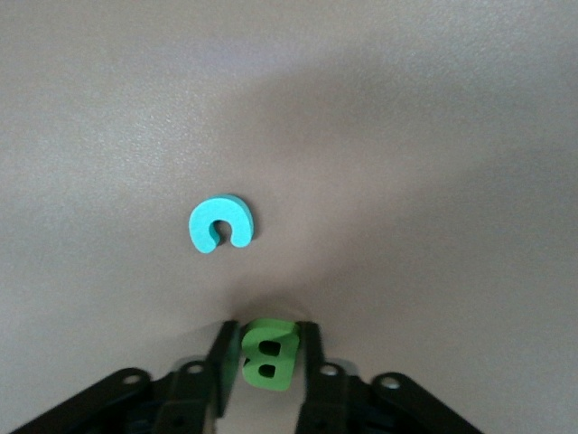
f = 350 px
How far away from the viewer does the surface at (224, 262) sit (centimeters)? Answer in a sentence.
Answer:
From the lens, the surface at (224, 262) is about 15.0 centimeters away.
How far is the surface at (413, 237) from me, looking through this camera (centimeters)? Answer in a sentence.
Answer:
From the viewpoint of this photo, the surface at (413, 237) is 14.6 centimeters away.
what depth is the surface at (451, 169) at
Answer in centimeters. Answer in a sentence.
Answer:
Measured from the camera, the surface at (451, 169) is 13.9 centimeters away.
